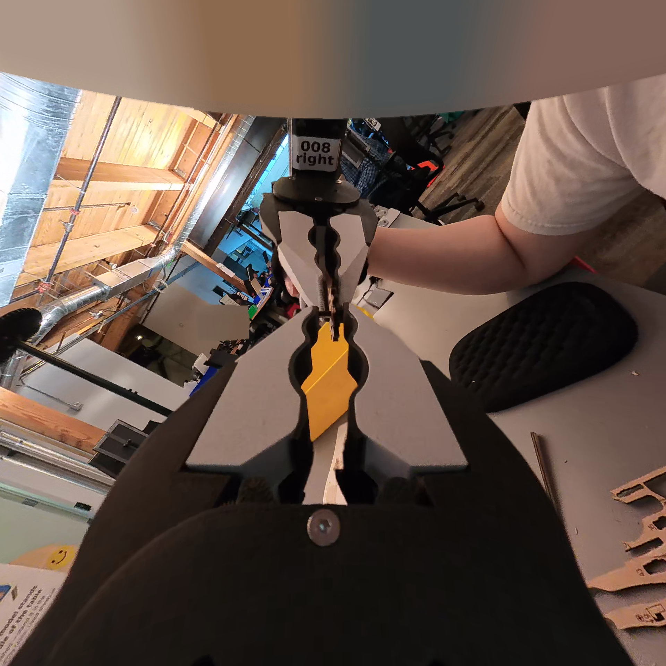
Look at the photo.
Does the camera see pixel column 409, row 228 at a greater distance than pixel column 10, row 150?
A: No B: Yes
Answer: A
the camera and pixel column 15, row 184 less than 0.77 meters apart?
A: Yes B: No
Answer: B
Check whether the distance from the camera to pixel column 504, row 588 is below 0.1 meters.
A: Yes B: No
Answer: A
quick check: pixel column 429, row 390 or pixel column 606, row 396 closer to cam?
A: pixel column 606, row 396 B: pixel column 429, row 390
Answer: B
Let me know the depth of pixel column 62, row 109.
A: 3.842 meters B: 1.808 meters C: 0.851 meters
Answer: B
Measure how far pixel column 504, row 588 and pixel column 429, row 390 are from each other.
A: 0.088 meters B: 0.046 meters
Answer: B
